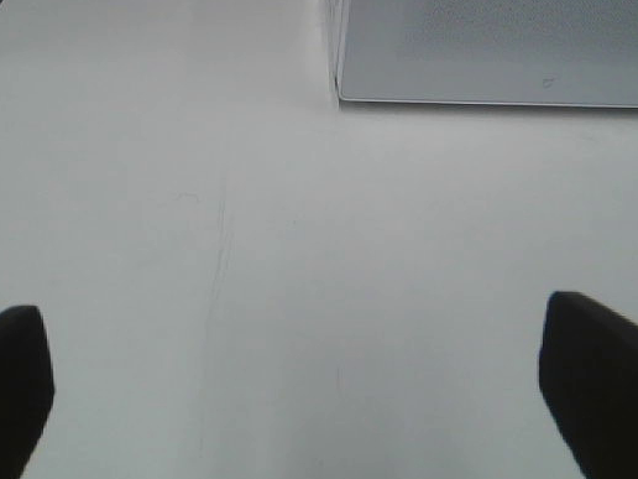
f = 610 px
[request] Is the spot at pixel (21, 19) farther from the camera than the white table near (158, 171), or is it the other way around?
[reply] spot at pixel (21, 19)
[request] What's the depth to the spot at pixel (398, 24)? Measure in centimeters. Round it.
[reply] 45
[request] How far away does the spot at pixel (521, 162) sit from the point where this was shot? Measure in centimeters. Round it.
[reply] 50
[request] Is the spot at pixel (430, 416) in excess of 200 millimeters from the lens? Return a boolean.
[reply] True
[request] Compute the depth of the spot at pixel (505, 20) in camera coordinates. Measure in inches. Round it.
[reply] 18
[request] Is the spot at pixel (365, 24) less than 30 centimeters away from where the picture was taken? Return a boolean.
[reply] False
